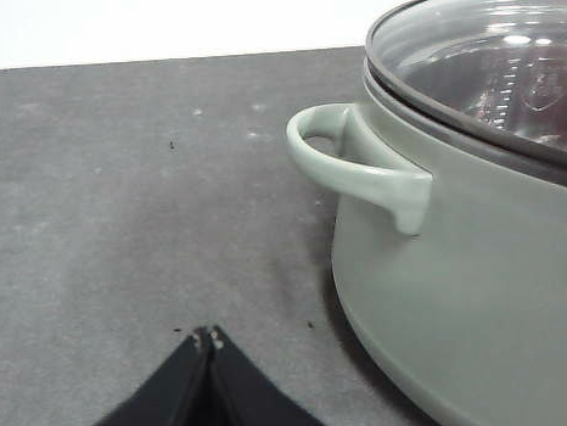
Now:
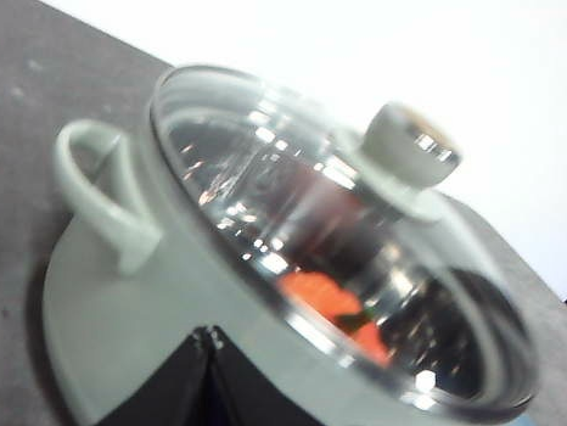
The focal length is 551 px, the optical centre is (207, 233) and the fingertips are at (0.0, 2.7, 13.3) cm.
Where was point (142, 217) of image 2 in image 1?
[404, 168]
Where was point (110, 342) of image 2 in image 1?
[424, 313]
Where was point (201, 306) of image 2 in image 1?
[519, 232]
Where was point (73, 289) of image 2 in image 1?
[362, 271]
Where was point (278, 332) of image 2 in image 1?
out of view
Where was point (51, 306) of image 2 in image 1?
[349, 302]
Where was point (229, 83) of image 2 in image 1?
[448, 5]
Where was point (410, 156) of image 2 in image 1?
out of view
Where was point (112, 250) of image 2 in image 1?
[384, 211]
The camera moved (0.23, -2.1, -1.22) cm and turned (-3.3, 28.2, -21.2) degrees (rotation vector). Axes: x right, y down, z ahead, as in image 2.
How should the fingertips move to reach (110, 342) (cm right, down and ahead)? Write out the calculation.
Match in image 1: (424, 313)
Lens distortion: small
Without the rotation = (424, 313) rotated by (3.3, -28.2, 21.2) degrees = (113, 298)
Parallax in y = 298 - 342 = -44 px
Pixels from centre = 298 - 233 = 65 px
Depth = (focal length * move down - pixels from centre * move ahead) / parallax = (551 * (-2.1) - 65 * (-1.22)) / (-44) = (-1157.1 - (-79.3)) / (-44) = -1077.8 / (-44) = 24.5 cm
Right of the camera = (x - centre x) * depth / focal length = (110 - 207) * 24.5 / 551 = -4.3 cm
Down from the camera = (y - centre y) * depth / focal length = (342 - 233) * 24.5 / 551 = 4.8 cm
From the fingertips = (right, down, depth) - fingertips = (-4.3, 4.8, 24.5) - (0.0, 2.7, 13.3) = (-4.3, 2.1, 11.2) cm
If I closed now, would that point be between the fingertips? no
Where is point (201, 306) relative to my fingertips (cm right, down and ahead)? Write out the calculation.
Match in image 1: (519, 232)
Lens distortion: small
Without the rotation = (519, 232) rotated by (3.3, -28.2, 21.2) degrees = (213, 254)
Parallax in y = 254 - 306 = -52 px
Pixels from centre = 254 - 233 = 21 px
Depth = (focal length * move down - pixels from centre * move ahead) / parallax = (551 * (-2.1) - 21 * (-1.22)) / (-52) = (-1157.1 - (-25.62)) / (-52) = -1131.48 / (-52) = 21.8 cm
Right of the camera = (x - centre x) * depth / focal length = (201 - 207) * 21.8 / 551 = -0.2 cm
Down from the camera = (y - centre y) * depth / focal length = (306 - 233) * 21.8 / 551 = 2.9 cm
From the fingertips = (right, down, depth) - fingertips = (-0.2, 2.9, 21.8) - (0.0, 2.7, 13.3) = (-0.2, 0.2, 8.5) cm
If I closed now, would that point be between the fingertips? no
